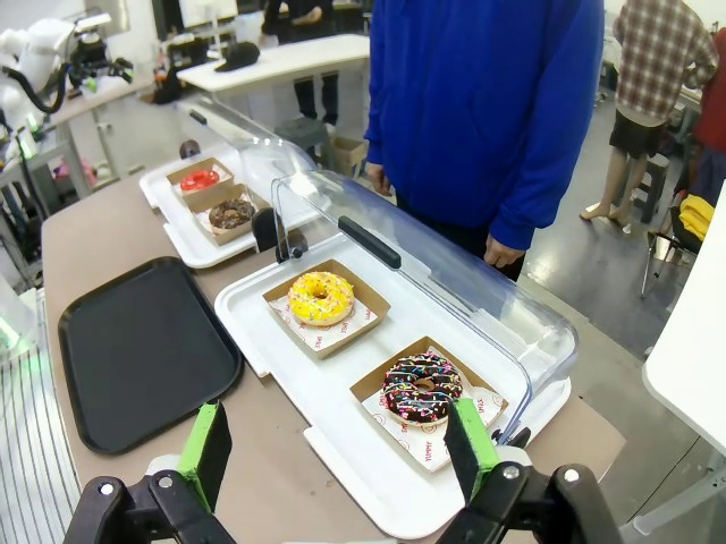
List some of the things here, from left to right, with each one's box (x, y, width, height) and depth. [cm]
black tray: [59, 257, 185, 197], 55.5 cm
white tray: [140, 145, 178, 124], 62.2 cm
cardboard box: [167, 158, 68, 48], 85.0 cm
cardboard box: [188, 184, 82, 61], 81.7 cm
brown chocolate donut: [209, 199, 46, 30], 76.2 cm
white tray: [214, 235, 357, 304], 39.6 cm
black cap: [214, 42, 46, 29], 169.0 cm
clear plastic cover: [272, 171, 305, 271], 34.8 cm
gray stool: [275, 118, 61, 52], 228.6 cm
yellow donut: [288, 272, 66, 54], 58.9 cm
cardboard box: [332, 136, 36, 43], 257.4 cm
cardboard box: [351, 337, 146, 65], 48.7 cm
chocolate sprinkle donut: [383, 352, 80, 72], 46.1 cm
gray stool: [634, 154, 36, 69], 175.6 cm

